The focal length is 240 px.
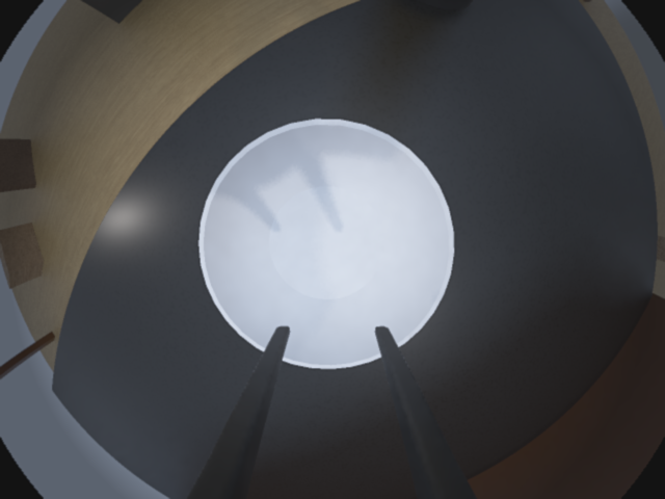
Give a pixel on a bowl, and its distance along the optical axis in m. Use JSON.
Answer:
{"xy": [326, 241], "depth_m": 0.152}

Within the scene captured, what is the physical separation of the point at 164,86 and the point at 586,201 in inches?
52.03

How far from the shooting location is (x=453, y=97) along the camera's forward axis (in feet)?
0.430

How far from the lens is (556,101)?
0.399 feet

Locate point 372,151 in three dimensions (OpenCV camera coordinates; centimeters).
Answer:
(2.1, -5.2, 11.6)

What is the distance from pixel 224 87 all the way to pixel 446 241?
180 mm

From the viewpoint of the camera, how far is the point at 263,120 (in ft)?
0.454

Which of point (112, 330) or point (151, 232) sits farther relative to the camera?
point (112, 330)

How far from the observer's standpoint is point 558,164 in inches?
5.37

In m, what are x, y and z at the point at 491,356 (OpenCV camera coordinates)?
(0.155, 0.104, 0.178)

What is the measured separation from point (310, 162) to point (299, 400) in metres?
0.202

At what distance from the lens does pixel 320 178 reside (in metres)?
0.139

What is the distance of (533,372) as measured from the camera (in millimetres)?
188

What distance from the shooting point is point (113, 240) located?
6.25 inches

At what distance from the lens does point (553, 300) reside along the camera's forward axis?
16.6 cm

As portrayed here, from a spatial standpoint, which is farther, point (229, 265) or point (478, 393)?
point (478, 393)

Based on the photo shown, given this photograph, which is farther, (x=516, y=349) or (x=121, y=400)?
(x=121, y=400)

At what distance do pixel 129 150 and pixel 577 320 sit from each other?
4.845 feet
